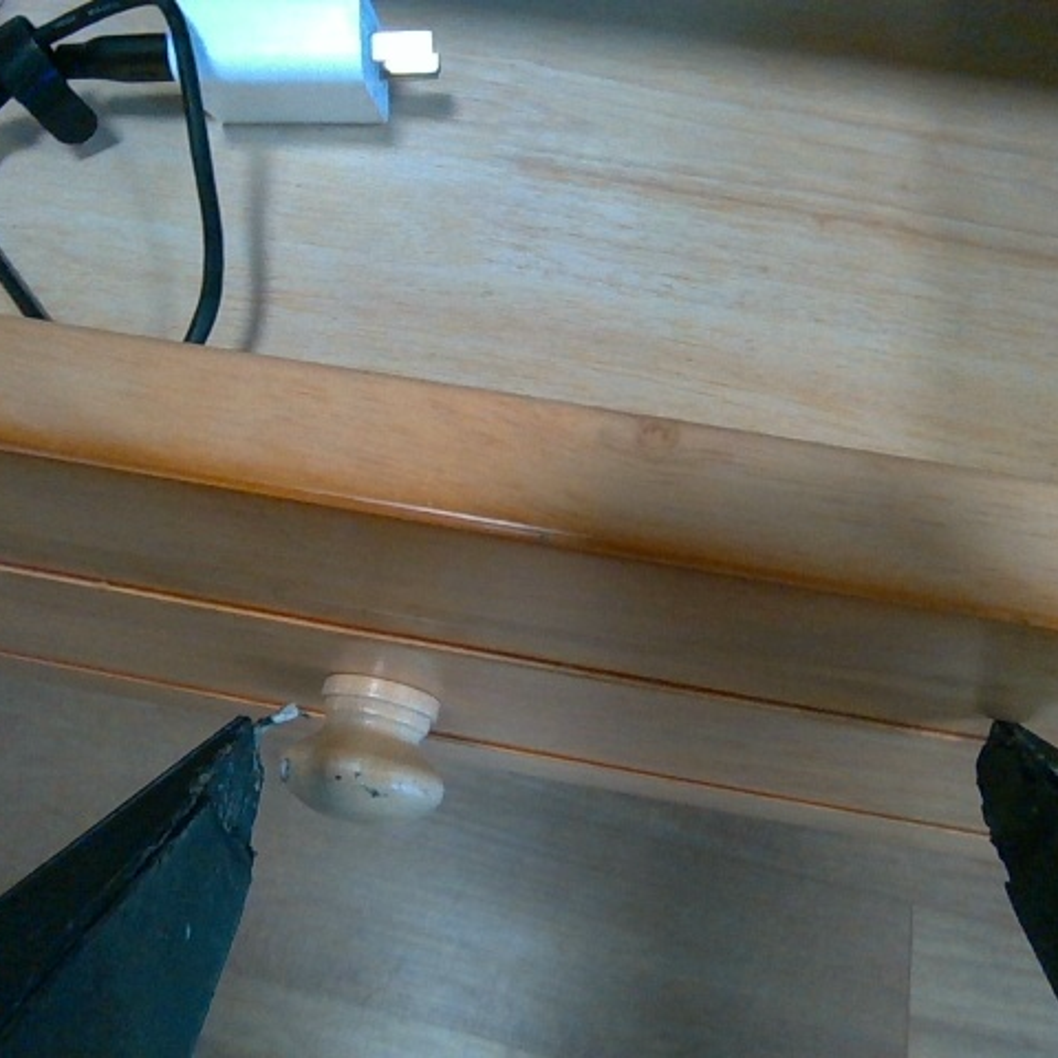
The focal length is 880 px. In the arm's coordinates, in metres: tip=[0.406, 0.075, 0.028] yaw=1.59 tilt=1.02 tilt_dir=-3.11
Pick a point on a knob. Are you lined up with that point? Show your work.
Knob: at (362, 752)
Where the gripper would land if it went straight down: (558, 948)
Gap right in the image ≈ -0.029 m
Gap up in the image ≈ 0.000 m
Image right, in the arm's axes = (cos(yaw), sin(yaw)) = (cos(1.59), sin(1.59)) = (-0.019, 1.000)
Image up, in the arm's axes = (-sin(yaw), cos(yaw)) = (-1.000, -0.019)
Move = gap right × image right + gap up × image up = -0.029 × (-0.019, 1.000) + 0.000 × (-1.000, -0.019) = (0.001, -0.029) m
New position = tip + move = (0.406, 0.075) + (0.001, -0.029) = (0.407, 0.046) m
Distance to move = √(0.001² + (-0.029)²) = 0.029 m
Lined up (within 0.02 m)? 0.029 ≥ 0.02, so no
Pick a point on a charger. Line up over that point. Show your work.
Charger: at (281, 54)
Where the gripper would land if it went straight down: (558, 948)
Gap right in the image ≈ -0.065 m
Gap up in the image ≈ 0.155 m
Image right, in the arm's axes = (cos(yaw), sin(yaw)) = (cos(1.59), sin(1.59)) = (-0.019, 1.000)
Image up, in the arm's axes = (-sin(yaw), cos(yaw)) = (-1.000, -0.019)
Move = gap right × image right + gap up × image up = -0.065 × (-0.019, 1.000) + 0.155 × (-1.000, -0.019) = (-0.154, -0.068) m
New position = tip + move = (0.406, 0.075) + (-0.154, -0.068) = (0.252, 0.007) m
Distance to move = √((-0.154)² + (-0.068)²) = 0.168 m
Lined up already (within 0.02 m)? 0.168 ≥ 0.02, so no
